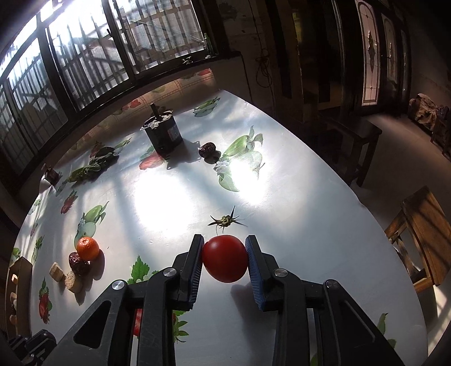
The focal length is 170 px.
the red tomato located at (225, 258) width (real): 2.8cm
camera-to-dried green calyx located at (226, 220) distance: 16.8cm
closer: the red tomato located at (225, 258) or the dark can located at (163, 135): the red tomato
